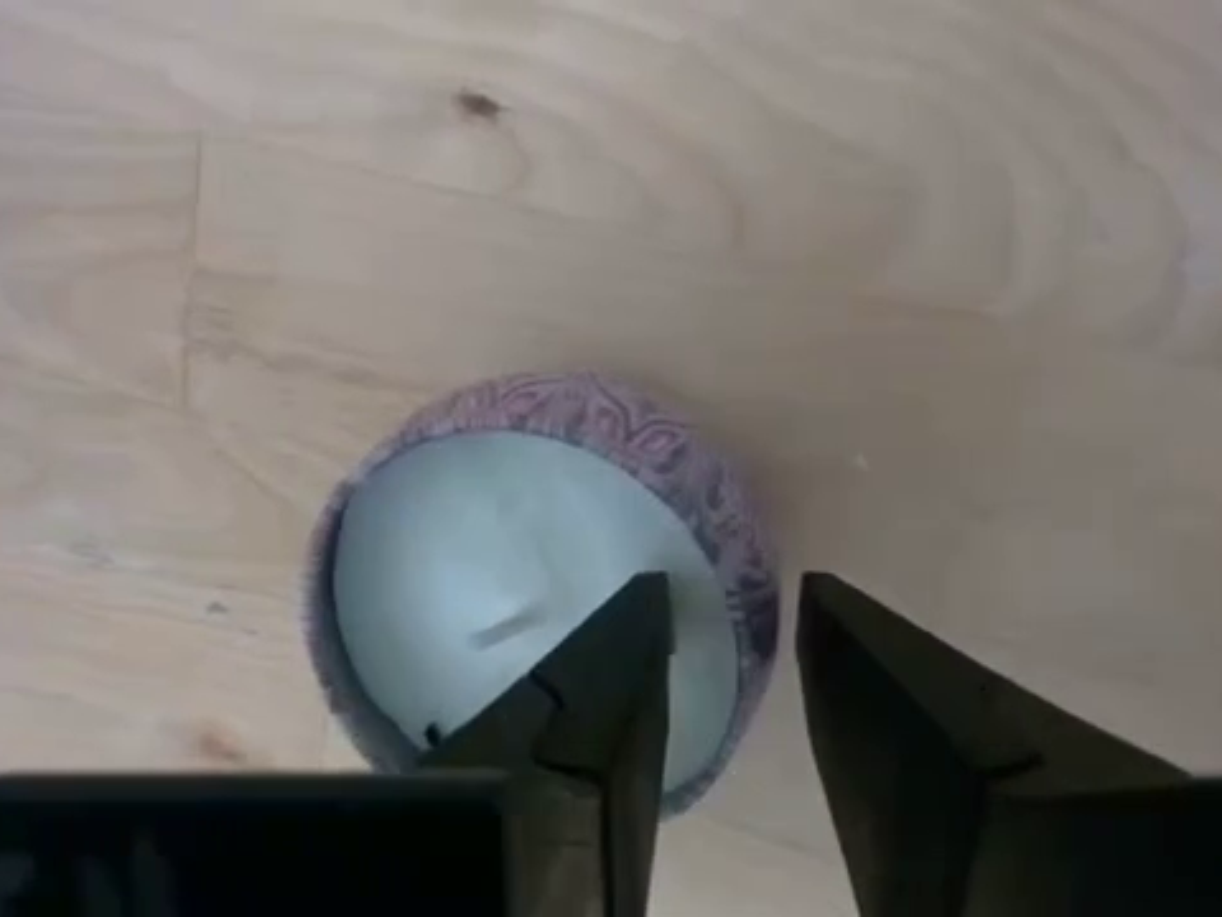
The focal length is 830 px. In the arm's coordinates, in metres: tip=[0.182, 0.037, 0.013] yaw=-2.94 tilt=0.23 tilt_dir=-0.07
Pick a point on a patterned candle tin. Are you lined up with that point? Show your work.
Patterned candle tin: at (530, 599)
Where the gripper would land: (727, 605)
Gap right in the picture ≈ -0.024 m
Gap up in the picture ≈ 0.001 m
Picture right, in the arm's axes = (cos(yaw), sin(yaw)) = (cos(-2.94), sin(-2.94)) = (-0.980, -0.200)
Picture up, in the arm's axes = (-sin(yaw), cos(yaw)) = (0.200, -0.980)
Move = gap right · picture right + gap up · picture up = -0.024 · (-0.980, -0.200) + 0.001 · (0.200, -0.980) = (0.024, 0.004) m
Target = tip + move = (0.182, 0.037) + (0.024, 0.004) = (0.206, 0.041) m
Length of the move = √(0.024² + 0.004²) = 0.024 m
Lined up (within 0.02 m)? 0.024 ≥ 0.02, so no
